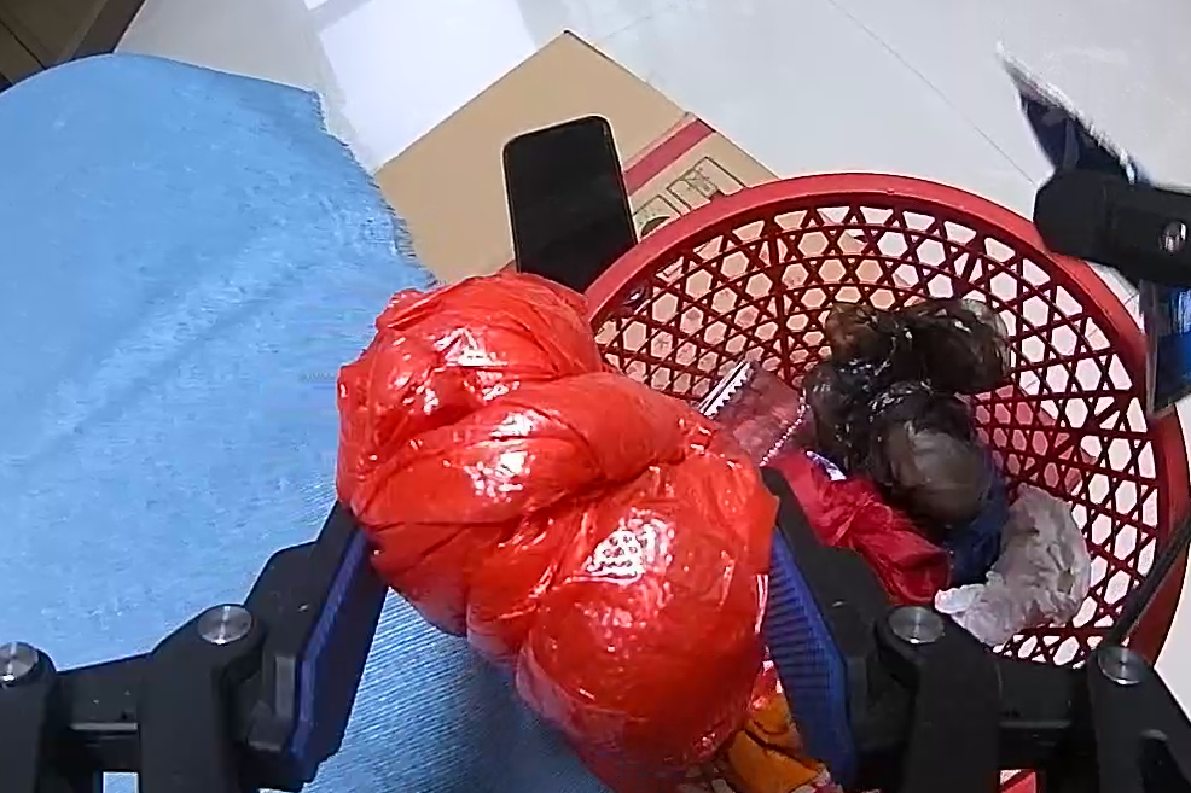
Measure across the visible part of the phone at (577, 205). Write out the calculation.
Actual span ≈ 7.3 cm
Opposite edges: (510, 218), (627, 196)
Apparent span = √((627 - 510)² + (218 - 196)²) = 119 px
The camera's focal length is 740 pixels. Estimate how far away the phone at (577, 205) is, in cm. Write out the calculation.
Depth = focal length · actual span / apparent span = 740 · 7.3 / 119 = 45.4 cm
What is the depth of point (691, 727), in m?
0.080
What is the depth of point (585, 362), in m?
0.109
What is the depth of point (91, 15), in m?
1.640
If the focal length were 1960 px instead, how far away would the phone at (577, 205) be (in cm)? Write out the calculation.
Depth = focal length · actual span / apparent span = 1960 · 7.3 / 119 = 120.2 cm
